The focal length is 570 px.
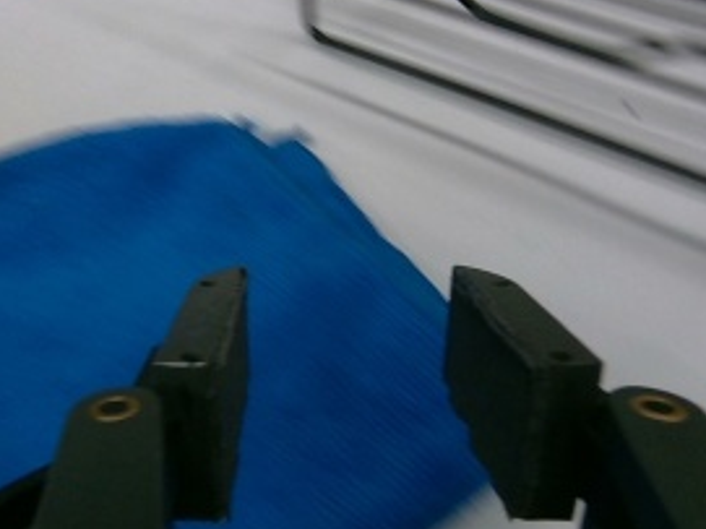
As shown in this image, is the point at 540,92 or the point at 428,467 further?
the point at 540,92

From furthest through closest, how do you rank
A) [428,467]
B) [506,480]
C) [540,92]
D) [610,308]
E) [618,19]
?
[618,19] > [540,92] > [610,308] > [428,467] > [506,480]

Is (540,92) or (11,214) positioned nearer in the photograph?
(11,214)

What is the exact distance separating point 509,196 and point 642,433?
0.483 ft

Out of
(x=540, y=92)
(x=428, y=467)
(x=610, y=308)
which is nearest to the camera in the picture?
(x=428, y=467)

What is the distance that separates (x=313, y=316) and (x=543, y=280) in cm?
7.4

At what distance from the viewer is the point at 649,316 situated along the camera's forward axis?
0.586 feet

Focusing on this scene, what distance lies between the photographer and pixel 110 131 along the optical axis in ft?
0.687

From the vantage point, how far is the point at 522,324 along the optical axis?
83 millimetres

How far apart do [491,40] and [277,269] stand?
0.484 feet

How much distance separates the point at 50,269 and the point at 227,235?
6.0cm

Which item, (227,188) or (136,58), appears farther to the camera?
(136,58)

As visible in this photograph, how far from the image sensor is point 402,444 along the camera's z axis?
0.498 ft

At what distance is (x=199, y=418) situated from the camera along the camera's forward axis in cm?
6.9

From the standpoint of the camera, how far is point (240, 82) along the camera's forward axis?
0.237m

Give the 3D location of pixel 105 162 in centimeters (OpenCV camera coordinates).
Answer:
(-9.1, -3.7, 20.0)

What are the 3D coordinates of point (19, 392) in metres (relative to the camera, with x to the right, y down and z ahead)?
(-0.098, 0.038, 0.157)

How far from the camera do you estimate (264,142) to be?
0.706 feet

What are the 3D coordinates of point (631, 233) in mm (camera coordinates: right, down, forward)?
(91, -10, 196)

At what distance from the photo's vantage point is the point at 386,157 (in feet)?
0.701

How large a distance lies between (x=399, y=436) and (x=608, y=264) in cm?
9.0

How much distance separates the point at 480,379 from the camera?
0.288 feet
